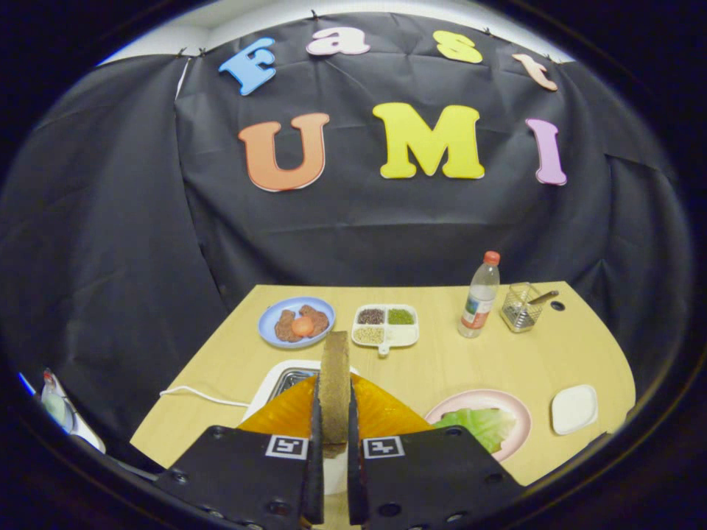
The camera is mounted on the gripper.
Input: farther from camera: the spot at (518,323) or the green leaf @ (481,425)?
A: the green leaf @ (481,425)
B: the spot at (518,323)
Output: B
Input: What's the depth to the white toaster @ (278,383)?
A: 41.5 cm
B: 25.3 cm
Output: B
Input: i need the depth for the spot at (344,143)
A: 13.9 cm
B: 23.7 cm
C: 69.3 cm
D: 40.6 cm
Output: C
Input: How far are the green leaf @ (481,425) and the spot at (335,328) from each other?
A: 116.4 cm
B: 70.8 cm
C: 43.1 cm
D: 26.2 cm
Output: C
